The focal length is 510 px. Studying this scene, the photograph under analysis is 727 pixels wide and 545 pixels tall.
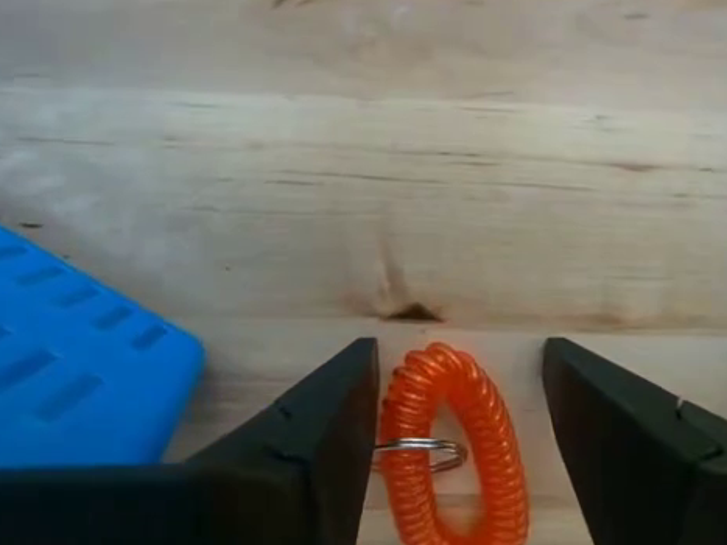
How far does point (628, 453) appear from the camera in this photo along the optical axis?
68 millimetres

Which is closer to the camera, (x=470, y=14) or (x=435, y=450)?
(x=470, y=14)

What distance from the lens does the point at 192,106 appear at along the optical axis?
0.09m

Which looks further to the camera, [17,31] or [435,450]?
[435,450]

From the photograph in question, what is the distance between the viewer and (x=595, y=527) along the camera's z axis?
7.9cm

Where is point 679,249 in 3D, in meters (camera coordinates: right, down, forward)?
(0.062, -0.004, 0.092)

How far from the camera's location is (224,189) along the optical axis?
3.78 inches

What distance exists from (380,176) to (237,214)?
28mm

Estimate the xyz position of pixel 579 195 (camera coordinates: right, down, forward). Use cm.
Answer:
(4.1, -1.4, 9.0)

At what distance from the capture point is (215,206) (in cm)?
9.7

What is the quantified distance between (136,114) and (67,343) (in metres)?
0.04

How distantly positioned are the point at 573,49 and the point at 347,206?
0.05 m

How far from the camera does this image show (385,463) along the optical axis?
0.11 metres

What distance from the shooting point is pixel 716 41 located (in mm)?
79

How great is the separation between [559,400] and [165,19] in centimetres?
9.6

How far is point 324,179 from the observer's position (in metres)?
0.09

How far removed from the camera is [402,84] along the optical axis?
0.286 ft

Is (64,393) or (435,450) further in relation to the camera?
(435,450)

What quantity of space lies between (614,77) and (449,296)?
1.97 inches

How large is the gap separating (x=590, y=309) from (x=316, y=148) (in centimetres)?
6.2

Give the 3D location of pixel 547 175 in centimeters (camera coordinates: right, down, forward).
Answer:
(3.4, -1.8, 9.0)
